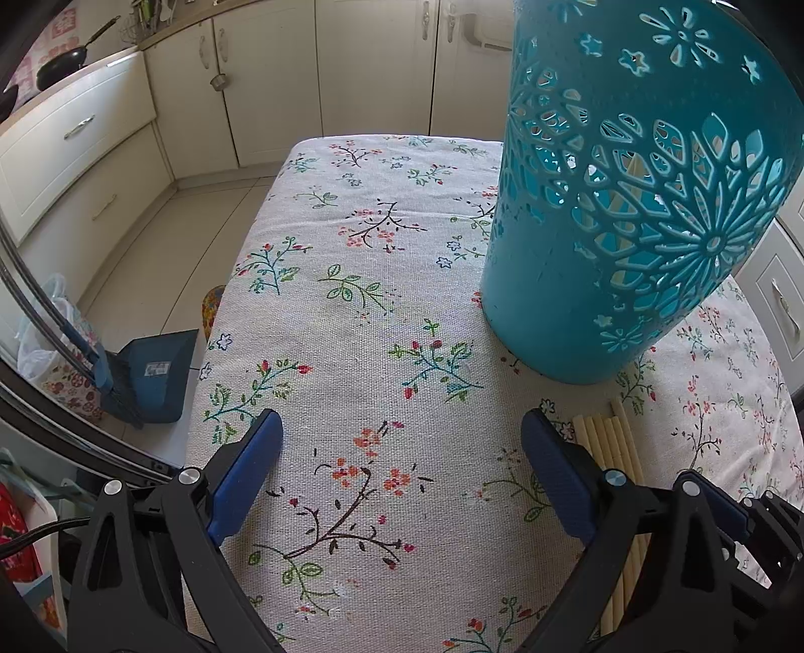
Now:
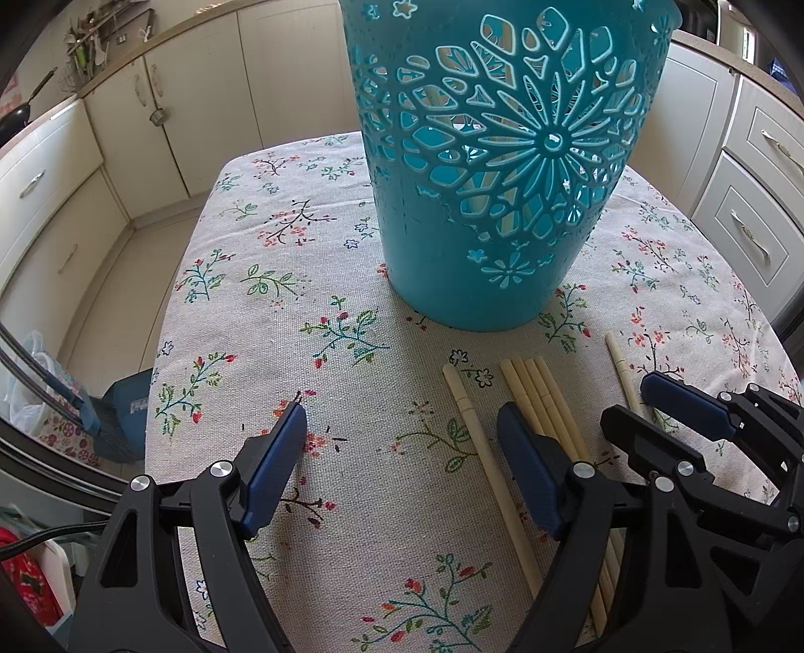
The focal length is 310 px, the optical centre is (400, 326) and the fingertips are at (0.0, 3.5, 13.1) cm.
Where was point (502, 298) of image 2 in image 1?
[601, 358]
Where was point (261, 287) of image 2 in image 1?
[344, 292]
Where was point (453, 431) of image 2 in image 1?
[535, 481]
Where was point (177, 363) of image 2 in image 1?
[236, 363]
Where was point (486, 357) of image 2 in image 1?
[569, 410]
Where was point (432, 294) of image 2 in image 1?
[540, 343]
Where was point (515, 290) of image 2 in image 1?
[616, 354]
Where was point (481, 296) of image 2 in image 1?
[585, 354]
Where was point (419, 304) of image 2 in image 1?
[517, 346]
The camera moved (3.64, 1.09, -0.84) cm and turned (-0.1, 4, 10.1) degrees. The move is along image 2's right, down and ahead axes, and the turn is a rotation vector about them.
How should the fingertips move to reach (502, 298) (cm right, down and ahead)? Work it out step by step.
Match in image 1: (601, 358)
Lens distortion: too large to triangulate
Depth by eye ~ 12.4 cm
Right of the camera ~ 4.3 cm
Down from the camera ~ -1.2 cm
Offset = (right, down, depth) - fingertips = (4.3, -1.2, 12.4) - (0.0, 3.5, 13.1) = (4.3, -4.7, -0.7) cm
Is that point where the fingertips would close? no
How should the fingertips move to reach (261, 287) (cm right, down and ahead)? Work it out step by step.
Match in image 1: (344, 292)
Lens distortion: too large to triangulate
Depth by eye ~ 16.2 cm
Right of the camera ~ -7.8 cm
Down from the camera ~ -2.2 cm
Offset = (right, down, depth) - fingertips = (-7.8, -2.2, 16.2) - (0.0, 3.5, 13.1) = (-7.8, -5.7, 3.1) cm
Is that point where the fingertips would close? no
